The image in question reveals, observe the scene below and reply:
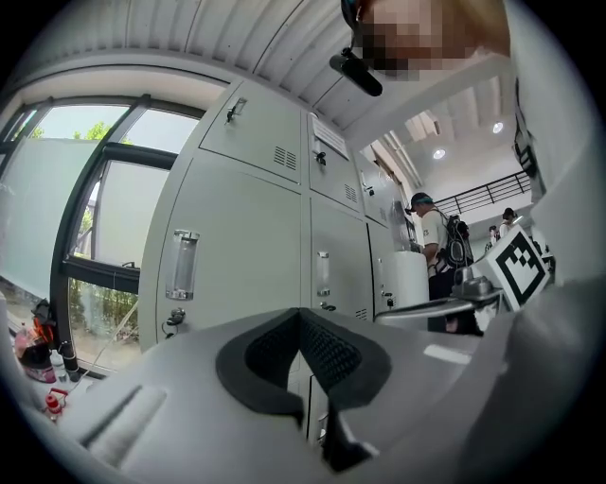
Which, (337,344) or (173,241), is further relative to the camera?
(173,241)

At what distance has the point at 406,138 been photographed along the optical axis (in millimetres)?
3671

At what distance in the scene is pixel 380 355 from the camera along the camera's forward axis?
0.150ft

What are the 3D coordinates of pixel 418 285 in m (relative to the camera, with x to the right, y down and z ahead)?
(0.683, 0.266, 0.671)

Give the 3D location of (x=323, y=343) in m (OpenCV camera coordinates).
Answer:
(0.013, 0.061, 0.073)

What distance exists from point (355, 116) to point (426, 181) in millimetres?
6656

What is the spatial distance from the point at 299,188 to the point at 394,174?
21.545 ft

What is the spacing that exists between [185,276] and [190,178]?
174 millimetres

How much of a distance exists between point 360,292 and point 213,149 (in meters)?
0.55

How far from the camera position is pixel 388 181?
3.141 feet

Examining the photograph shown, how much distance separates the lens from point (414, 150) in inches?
161.04

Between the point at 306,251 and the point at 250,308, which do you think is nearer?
the point at 250,308

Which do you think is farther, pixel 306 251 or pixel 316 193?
pixel 316 193

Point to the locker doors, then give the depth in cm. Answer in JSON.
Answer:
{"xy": [247, 236], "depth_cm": 25.7}

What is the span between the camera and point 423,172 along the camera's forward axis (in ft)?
16.37

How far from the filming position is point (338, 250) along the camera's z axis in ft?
1.31

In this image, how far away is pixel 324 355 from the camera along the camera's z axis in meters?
0.07

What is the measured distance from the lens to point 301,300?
294 millimetres

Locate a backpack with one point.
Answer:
[458, 243]
